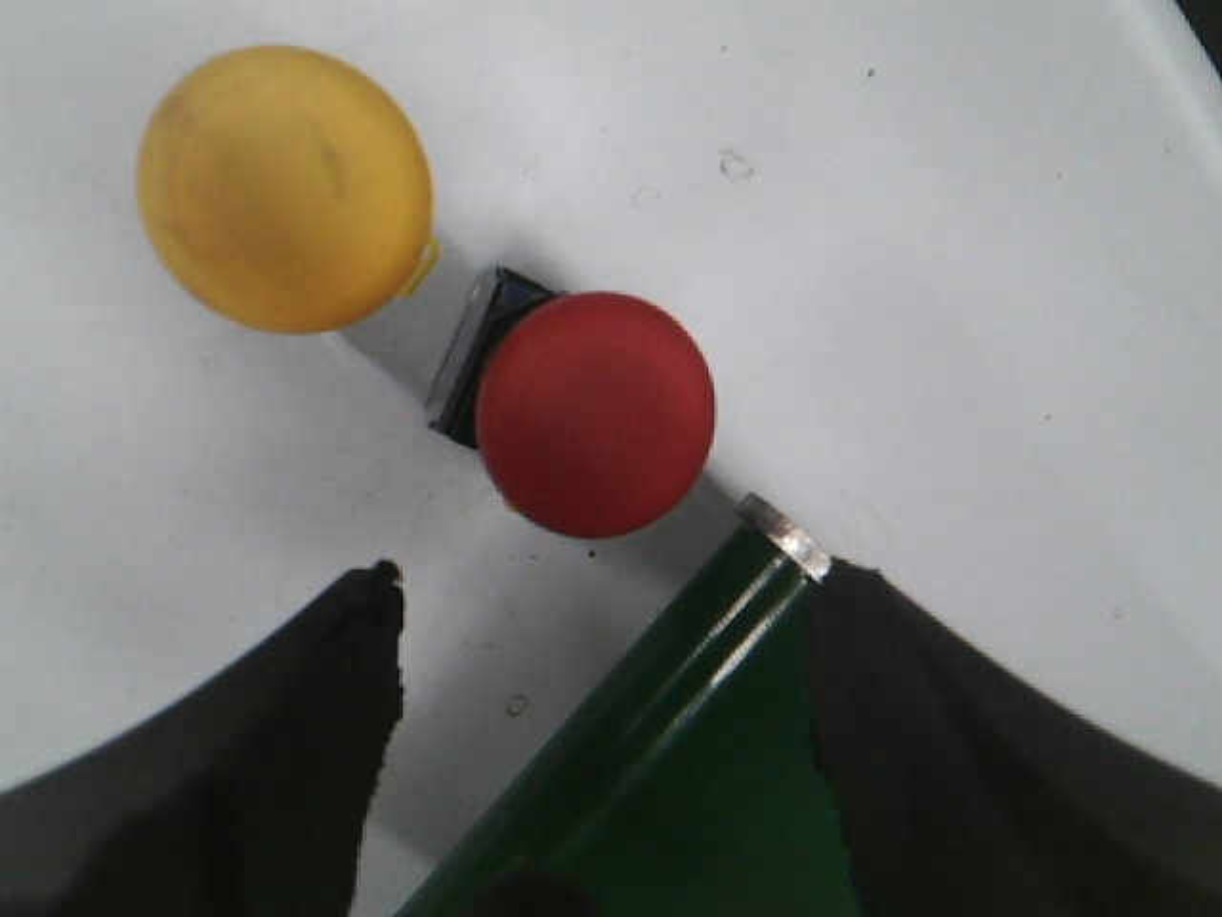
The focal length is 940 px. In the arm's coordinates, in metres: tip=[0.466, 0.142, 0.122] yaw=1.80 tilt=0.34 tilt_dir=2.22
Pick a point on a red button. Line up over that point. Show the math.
Red button: at (596, 390)
Where the gripper would land: (454, 458)
Error right in the image ≈ 0.008 m
Error up in the image ≈ 0.030 m
Image right, in the arm's axes = (cos(yaw), sin(yaw)) = (cos(1.80), sin(1.80)) = (-0.227, 0.974)
Image up, in the arm's axes = (-sin(yaw), cos(yaw)) = (-0.974, -0.227)
Move = error right · image right + error up · image up = 0.008 · (-0.227, 0.974) + 0.030 · (-0.974, -0.227) = (-0.031, 0.001) m
Goal = tip + move = (0.466, 0.142) + (-0.031, 0.001) = (0.435, 0.143) m
Length of the move = √((-0.031)² + 0.001²) = 0.031 m
Lined up to begin with (within 0.02 m)? 0.031 ≥ 0.02, so no
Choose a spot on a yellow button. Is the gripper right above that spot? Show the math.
Yellow button: at (287, 190)
Where the gripper would land: (454, 458)
Error right in the image ≈ -0.035 m
Error up in the image ≈ 0.057 m
Image right, in the arm's axes = (cos(yaw), sin(yaw)) = (cos(1.80), sin(1.80)) = (-0.227, 0.974)
Image up, in the arm's axes = (-sin(yaw), cos(yaw)) = (-0.974, -0.227)
Move = error right · image right + error up · image up = -0.035 · (-0.227, 0.974) + 0.057 · (-0.974, -0.227) = (-0.048, -0.047) m
Goal = tip + move = (0.466, 0.142) + (-0.048, -0.047) = (0.418, 0.095) m
Length of the move = √((-0.048)² + (-0.047)²) = 0.067 m
Lined up (within 0.02 m)? 0.067 ≥ 0.02, so no
